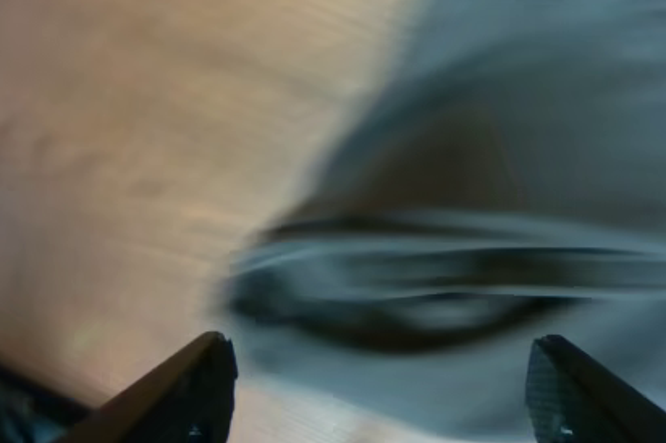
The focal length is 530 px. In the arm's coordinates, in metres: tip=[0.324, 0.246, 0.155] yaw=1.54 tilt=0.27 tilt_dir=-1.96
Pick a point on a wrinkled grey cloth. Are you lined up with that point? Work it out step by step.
Wrinkled grey cloth: pixel (640, 138)
Going straight down, the gripper lands at: (469, 132)
Error right in the image: about 0.069 m
Error up in the image: about 0.008 m
Image right, in the arm's axes = (cos(yaw), sin(yaw)) = (cos(1.54), sin(1.54)) = (0.031, 1.000)
Image up, in the arm's axes = (-sin(yaw), cos(yaw)) = (-1.000, 0.031)
Move = error right * image right + error up * image up = 0.069 * (0.031, 1.000) + 0.008 * (-1.000, 0.031) = (-0.006, 0.069) m
New position = tip + move = (0.324, 0.246) + (-0.006, 0.069) = (0.318, 0.315) m
Distance to move = sqrt((-0.006)^2 + 0.069^2) = 0.069 m
Lined up (within 0.02 m)? 0.069 >= 0.02, so no
